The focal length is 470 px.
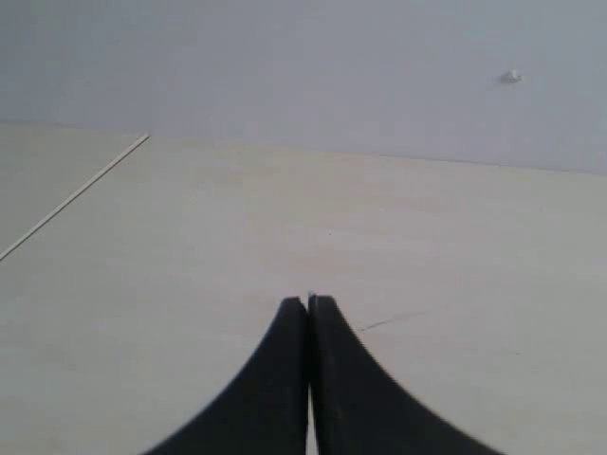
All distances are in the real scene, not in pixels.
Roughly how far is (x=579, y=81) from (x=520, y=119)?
7.9 centimetres

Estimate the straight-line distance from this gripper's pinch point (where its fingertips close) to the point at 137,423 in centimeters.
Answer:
24.2

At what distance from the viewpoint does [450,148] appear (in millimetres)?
670

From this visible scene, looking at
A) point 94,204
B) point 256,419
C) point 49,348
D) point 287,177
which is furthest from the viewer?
point 287,177

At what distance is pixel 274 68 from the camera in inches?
25.95

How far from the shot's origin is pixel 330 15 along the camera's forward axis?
0.606 m

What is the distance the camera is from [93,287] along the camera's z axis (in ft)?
1.388

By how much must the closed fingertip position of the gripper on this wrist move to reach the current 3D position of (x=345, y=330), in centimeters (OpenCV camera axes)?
(0.7, -0.6, -2.3)

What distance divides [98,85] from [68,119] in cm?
9.2

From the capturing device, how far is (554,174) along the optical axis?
25.43 inches

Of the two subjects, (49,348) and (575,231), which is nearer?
(49,348)

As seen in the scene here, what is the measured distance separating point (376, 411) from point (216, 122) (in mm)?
688

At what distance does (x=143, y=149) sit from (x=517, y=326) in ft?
1.797

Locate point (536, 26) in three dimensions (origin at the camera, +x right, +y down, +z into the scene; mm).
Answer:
(282, -217, 567)

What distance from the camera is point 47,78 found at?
29.01 inches

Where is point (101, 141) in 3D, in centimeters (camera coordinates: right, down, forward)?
(-30.4, -9.9, 71.6)

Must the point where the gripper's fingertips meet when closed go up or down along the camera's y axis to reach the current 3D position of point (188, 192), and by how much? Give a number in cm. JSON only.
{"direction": "up", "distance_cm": 4.9}

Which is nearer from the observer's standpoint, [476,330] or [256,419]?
[256,419]

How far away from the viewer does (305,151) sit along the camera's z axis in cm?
70.9

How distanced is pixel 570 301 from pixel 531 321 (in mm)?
53

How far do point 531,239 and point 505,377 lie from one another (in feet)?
0.685

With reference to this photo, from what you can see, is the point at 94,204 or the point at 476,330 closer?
the point at 476,330

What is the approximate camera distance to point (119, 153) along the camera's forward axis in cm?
68.3

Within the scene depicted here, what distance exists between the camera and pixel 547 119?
0.623 metres

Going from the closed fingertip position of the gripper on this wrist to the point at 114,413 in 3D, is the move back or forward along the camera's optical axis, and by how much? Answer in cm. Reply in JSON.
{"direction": "forward", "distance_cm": 19.3}

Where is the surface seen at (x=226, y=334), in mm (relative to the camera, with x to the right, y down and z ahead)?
(-61, 103, 375)

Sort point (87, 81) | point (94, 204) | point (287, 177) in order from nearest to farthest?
point (94, 204) < point (287, 177) < point (87, 81)
